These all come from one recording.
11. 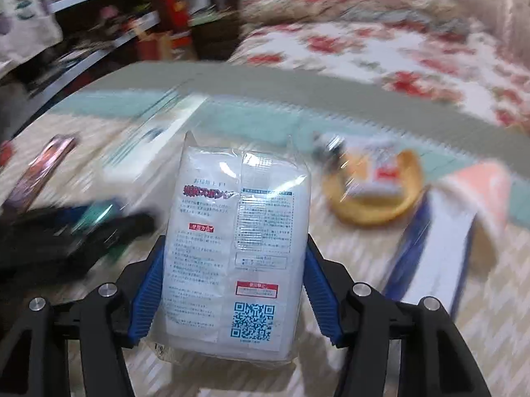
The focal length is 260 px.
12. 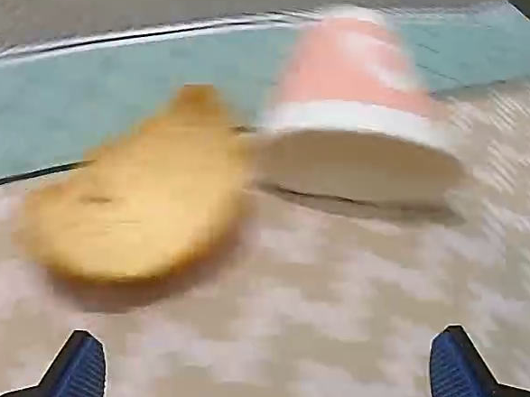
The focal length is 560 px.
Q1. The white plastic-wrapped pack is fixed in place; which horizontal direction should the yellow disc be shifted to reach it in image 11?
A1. Left.

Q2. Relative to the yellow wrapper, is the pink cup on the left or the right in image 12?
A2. Right.

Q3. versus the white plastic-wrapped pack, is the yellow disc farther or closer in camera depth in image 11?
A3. Farther.

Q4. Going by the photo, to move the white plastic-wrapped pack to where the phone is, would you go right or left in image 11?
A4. Left.

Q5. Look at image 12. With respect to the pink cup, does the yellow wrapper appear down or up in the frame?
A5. Down.

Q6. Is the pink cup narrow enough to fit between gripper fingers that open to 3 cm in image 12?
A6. No.

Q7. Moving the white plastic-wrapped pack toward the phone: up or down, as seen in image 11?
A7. Up.

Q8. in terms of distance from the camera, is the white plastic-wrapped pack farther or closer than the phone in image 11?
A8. Closer.

